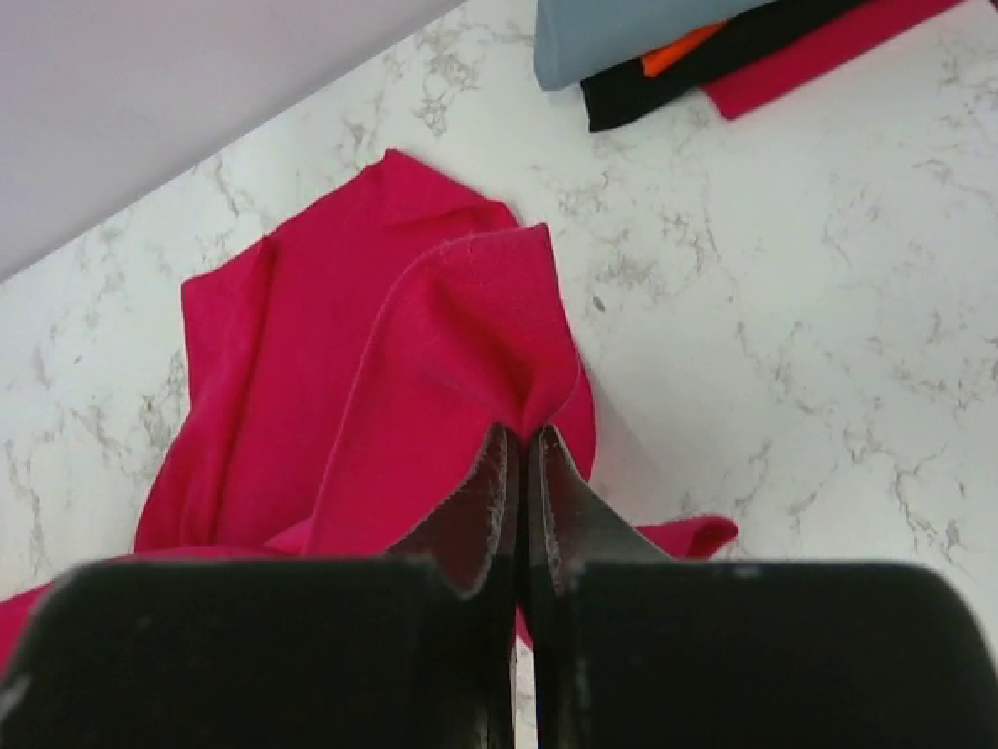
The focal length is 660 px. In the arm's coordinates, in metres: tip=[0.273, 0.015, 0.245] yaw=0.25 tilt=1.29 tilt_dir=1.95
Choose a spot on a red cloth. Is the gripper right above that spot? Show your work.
Red cloth: pixel (748, 81)
Spot straight below the gripper: (720, 541)
Gap right in the image ≈ 0.054 m
Gap up in the image ≈ 0.283 m
Image right, in the arm's axes = (cos(yaw), sin(yaw)) = (cos(0.25), sin(0.25)) = (0.969, 0.247)
Image up, in the arm's axes = (-sin(yaw), cos(yaw)) = (-0.247, 0.969)
Move = gap right * image right + gap up * image up = 0.054 * (0.969, 0.247) + 0.283 * (-0.247, 0.969) = (-0.018, 0.288) m
New position = tip + move = (0.273, 0.015) + (-0.018, 0.288) = (0.255, 0.303) m
Length of the move = sqrt((-0.018)^2 + 0.288^2) = 0.289 m
Lined up (within 0.02 m)? 0.289 >= 0.02, so no
